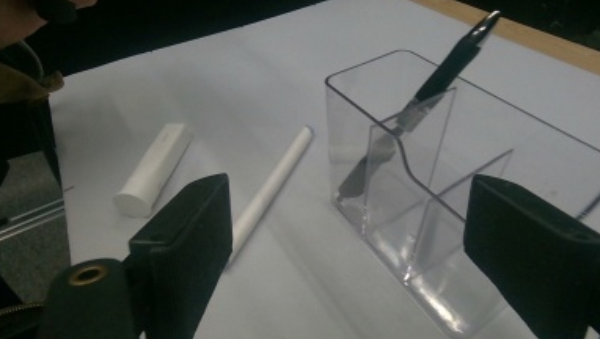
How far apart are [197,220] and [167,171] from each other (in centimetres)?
22.4

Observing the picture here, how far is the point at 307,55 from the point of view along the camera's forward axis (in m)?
0.42

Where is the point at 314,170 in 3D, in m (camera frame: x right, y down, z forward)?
(0.012, 0.001, 0.280)

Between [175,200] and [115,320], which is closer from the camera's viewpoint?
[115,320]

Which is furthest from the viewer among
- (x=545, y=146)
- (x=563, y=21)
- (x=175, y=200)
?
(x=563, y=21)

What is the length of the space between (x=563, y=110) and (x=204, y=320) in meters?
0.36

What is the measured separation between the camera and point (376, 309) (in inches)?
7.75

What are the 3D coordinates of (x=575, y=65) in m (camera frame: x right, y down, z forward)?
(0.333, -0.126, 0.399)

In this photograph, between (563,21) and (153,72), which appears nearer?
(153,72)

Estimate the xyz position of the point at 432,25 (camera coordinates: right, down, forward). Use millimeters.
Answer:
(182, -197, 461)

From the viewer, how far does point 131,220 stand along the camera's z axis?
25.8 centimetres

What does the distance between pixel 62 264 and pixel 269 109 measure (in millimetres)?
1000

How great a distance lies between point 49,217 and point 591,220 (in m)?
1.37

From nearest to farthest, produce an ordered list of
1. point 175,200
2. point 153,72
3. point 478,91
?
1. point 175,200
2. point 478,91
3. point 153,72

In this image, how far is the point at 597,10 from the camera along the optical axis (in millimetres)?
1660

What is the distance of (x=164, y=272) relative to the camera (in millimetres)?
63

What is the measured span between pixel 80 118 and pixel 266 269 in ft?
0.89

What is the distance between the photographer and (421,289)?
7.32 inches

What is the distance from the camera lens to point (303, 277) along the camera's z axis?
0.21 m

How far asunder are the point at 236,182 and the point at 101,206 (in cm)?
10.6

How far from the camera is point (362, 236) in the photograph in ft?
0.75

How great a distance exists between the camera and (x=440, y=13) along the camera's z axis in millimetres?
487

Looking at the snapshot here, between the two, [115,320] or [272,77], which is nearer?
[115,320]
